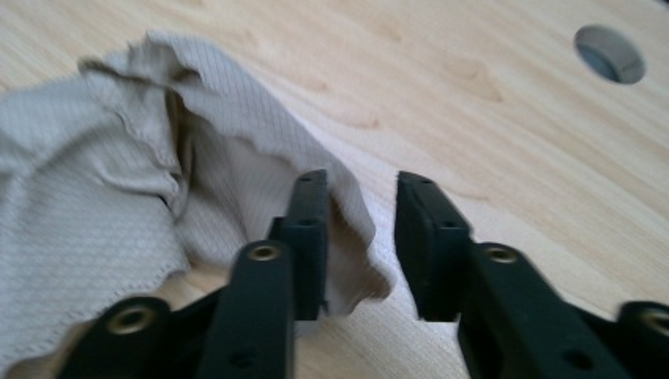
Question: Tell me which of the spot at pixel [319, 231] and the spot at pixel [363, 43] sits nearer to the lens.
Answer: That's the spot at pixel [319, 231].

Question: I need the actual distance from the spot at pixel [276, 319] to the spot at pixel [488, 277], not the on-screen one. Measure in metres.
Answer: 0.039 meters

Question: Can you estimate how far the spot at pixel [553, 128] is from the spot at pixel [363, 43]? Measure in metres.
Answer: Close to 0.117 meters.

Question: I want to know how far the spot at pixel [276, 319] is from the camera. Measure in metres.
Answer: 0.054 meters from the camera.

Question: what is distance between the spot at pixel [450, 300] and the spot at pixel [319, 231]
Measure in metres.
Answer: Around 0.033 meters, point to point.

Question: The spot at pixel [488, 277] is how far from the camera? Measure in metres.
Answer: Somewhere near 0.063 meters.

